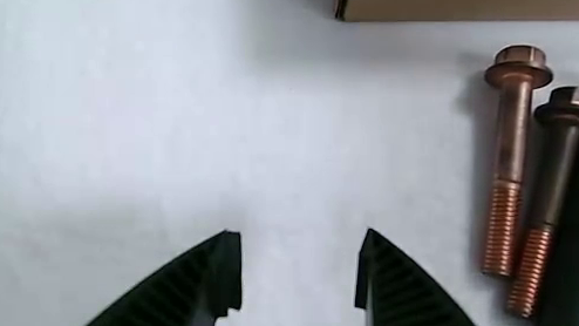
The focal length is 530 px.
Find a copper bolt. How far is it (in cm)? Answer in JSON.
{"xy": [519, 72], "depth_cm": 17.5}
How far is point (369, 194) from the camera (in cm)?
17.8
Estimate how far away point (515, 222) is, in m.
0.17
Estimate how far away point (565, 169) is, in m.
0.17
